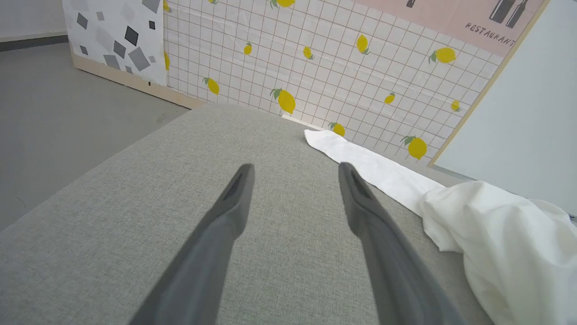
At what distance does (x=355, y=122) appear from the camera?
93.5 cm

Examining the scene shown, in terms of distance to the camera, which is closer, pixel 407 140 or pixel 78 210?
pixel 78 210

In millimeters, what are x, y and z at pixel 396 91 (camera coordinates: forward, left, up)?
(839, -412, 238)

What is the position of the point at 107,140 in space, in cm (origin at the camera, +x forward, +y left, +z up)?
(79.4, 65.5, 5.1)

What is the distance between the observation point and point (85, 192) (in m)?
0.213

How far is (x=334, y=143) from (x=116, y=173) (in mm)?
333

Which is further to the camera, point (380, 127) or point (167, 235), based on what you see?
point (380, 127)

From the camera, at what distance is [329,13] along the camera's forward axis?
76.0 centimetres

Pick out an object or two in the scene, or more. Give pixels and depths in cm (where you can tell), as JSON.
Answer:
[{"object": "garment", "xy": [496, 234]}, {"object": "lemon-print tiled wall panel", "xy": [338, 59], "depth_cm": 82.8}]

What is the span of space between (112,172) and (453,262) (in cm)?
39.8

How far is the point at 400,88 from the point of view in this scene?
0.831 meters

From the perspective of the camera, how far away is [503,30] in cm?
67.5

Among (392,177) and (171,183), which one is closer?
(171,183)

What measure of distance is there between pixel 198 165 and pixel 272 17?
729 millimetres

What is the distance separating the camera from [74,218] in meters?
0.191

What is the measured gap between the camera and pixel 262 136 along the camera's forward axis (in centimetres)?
37.6

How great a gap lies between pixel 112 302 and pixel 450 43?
39.59 inches

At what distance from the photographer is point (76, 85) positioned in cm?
101.4
